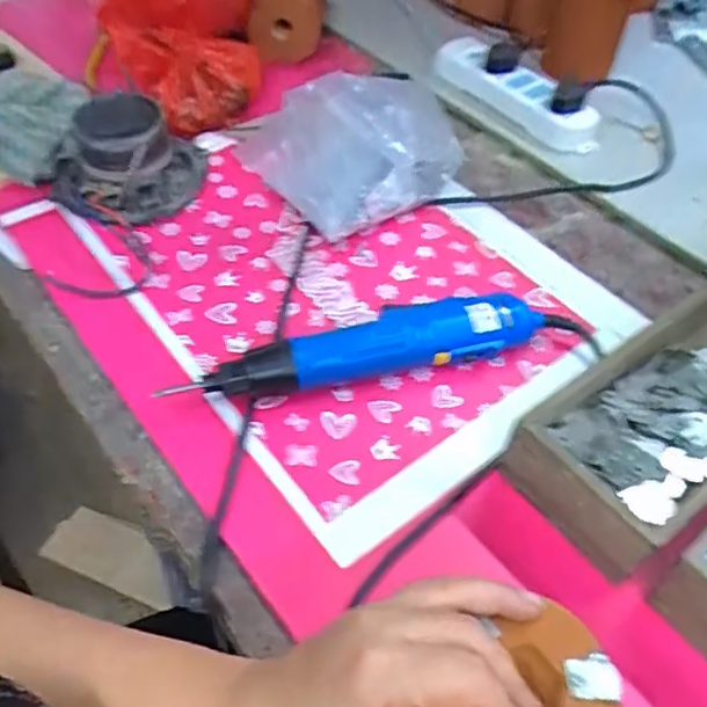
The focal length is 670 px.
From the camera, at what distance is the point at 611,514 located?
14.72 inches

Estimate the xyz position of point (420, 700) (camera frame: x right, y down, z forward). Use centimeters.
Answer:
(2.3, 12.0, 23.3)

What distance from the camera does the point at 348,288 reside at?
1.821 feet

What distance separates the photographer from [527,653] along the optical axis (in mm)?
284

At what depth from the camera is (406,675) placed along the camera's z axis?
0.23m

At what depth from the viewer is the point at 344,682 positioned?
234mm

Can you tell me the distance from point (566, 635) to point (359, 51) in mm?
754

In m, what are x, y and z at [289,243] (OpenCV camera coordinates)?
(-0.057, -0.096, 0.593)

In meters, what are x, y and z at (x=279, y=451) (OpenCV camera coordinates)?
(-0.049, 0.065, 0.450)

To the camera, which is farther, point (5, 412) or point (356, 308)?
point (5, 412)

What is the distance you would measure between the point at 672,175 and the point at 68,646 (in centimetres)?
65.1

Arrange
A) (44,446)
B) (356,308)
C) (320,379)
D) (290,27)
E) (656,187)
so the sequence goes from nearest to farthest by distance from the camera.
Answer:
(320,379), (356,308), (656,187), (290,27), (44,446)

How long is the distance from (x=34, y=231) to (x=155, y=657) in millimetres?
433

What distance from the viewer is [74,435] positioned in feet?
4.51

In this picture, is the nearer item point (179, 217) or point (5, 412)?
point (179, 217)

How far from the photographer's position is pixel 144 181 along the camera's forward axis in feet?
1.93

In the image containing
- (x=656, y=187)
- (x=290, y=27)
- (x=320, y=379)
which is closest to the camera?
(x=320, y=379)

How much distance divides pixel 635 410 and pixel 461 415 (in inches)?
4.51

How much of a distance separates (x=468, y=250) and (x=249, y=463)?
276 mm

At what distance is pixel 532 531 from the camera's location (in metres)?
0.42

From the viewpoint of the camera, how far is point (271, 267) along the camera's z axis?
0.57 metres

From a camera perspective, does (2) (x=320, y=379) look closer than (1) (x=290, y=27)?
Yes

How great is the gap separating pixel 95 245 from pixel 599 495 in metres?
0.43
